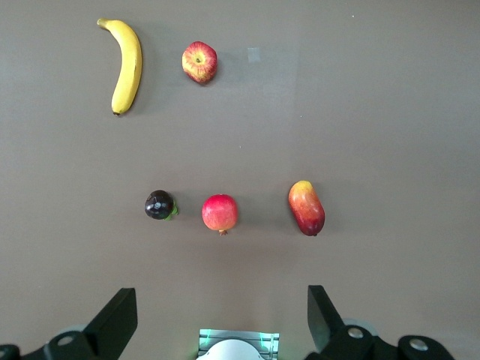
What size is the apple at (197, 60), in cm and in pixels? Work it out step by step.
Actual span ≈ 6.9 cm
Edges: (184, 50), (214, 73)
Span in the image = sqrt((214 - 184)^2 + (73 - 50)^2) = 38 px
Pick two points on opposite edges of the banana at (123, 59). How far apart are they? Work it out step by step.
Actual span ≈ 16.7 cm
Edges: (116, 19), (131, 105)
Span in the image = sqrt((131 - 116)^2 + (105 - 19)^2) = 87 px
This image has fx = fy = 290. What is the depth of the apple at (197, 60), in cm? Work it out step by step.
Distance = focal length * actual span / span in the image = 290 * 6.9 / 38 = 52.7 cm
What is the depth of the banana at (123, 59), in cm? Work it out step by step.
Distance = focal length * actual span / span in the image = 290 * 16.7 / 87 = 55.7 cm
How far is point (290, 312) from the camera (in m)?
0.699
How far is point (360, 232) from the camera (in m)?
0.663
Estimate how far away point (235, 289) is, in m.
0.689
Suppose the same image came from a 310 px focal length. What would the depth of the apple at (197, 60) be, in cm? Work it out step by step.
Distance = focal length * actual span / span in the image = 310 * 6.9 / 38 = 56.3 cm
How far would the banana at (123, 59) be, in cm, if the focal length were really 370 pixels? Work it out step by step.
Distance = focal length * actual span / span in the image = 370 * 16.7 / 87 = 71.0 cm
